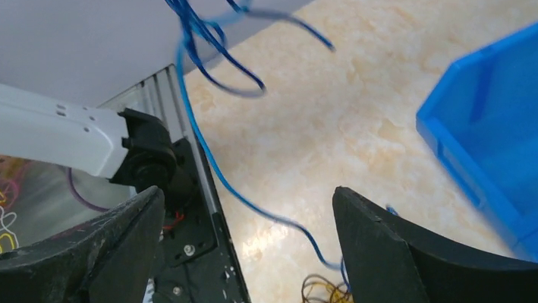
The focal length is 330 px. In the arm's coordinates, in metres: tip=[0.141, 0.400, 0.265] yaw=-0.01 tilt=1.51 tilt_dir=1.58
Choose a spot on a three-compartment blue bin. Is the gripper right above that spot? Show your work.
Three-compartment blue bin: at (498, 114)
Where the gripper would land: (334, 301)
Gap right in the picture ≈ 0.216 m
Gap up in the picture ≈ 0.179 m
Picture right, in the arm's axes = (cos(yaw), sin(yaw)) = (cos(-0.01), sin(-0.01)) = (1.000, -0.010)
Picture up, in the arm's axes = (-sin(yaw), cos(yaw)) = (0.010, 1.000)
Move = gap right · picture right + gap up · picture up = 0.216 · (1.000, -0.010) + 0.179 · (0.010, 1.000) = (0.218, 0.177) m
Target = tip + move = (0.141, 0.400) + (0.218, 0.177) = (0.359, 0.577) m
Length of the move = √(0.218² + 0.177²) = 0.281 m
Lined up (within 0.02 m)? 0.281 ≥ 0.02, so no
